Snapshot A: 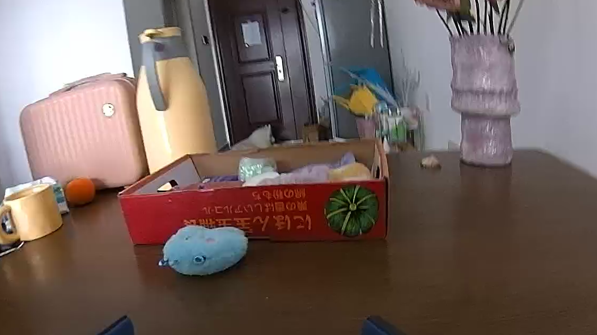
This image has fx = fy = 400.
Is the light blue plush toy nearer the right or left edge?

left

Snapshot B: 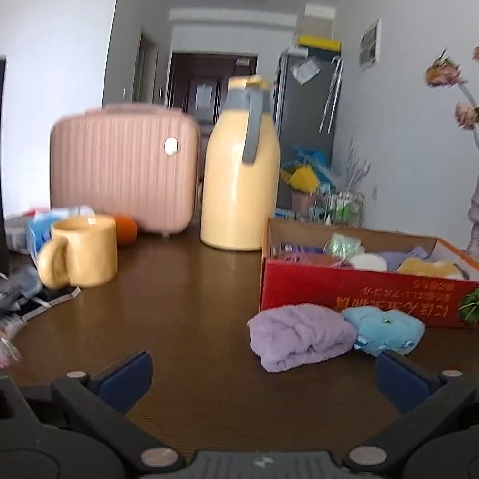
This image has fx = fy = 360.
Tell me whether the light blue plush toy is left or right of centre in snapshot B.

right

